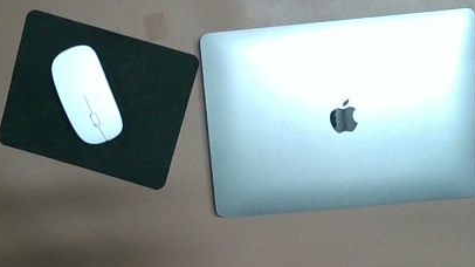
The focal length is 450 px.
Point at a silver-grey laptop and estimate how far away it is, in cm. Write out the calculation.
Location: (345, 114)
Opposite edges: (336, 22), (352, 205)
Size in pixels = √((352 − 336)² + (205 − 22)²) = 184 px
True size ≈ 20.8 cm
Depth = focal length × true size ÷ size in pixels = 450 × 20.8 ÷ 184 = 50.9 cm
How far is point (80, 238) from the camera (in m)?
0.550
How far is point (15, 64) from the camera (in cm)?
52.8
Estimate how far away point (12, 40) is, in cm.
52.5
